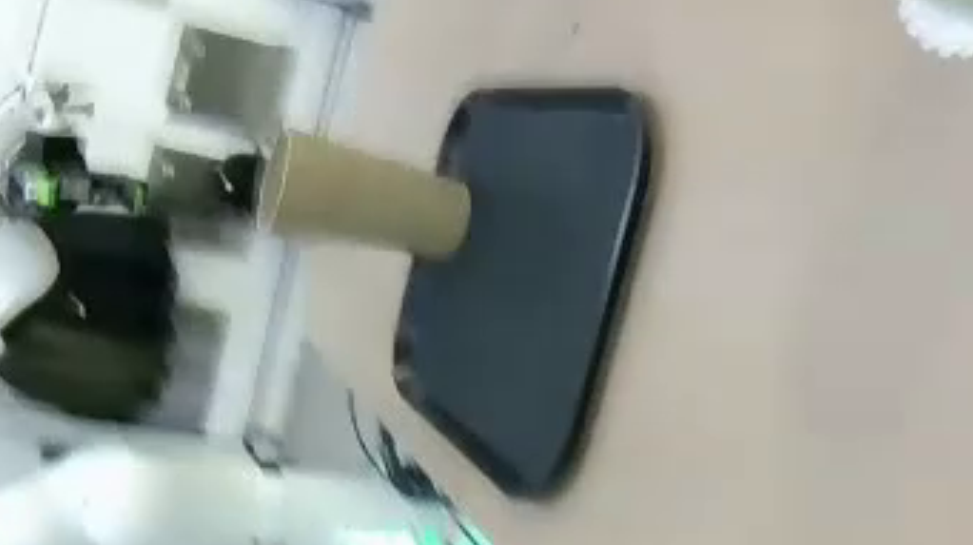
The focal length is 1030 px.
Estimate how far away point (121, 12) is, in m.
4.008
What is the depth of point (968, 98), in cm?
36.9
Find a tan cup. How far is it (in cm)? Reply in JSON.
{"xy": [323, 186], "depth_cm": 76.1}
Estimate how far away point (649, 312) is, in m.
0.564
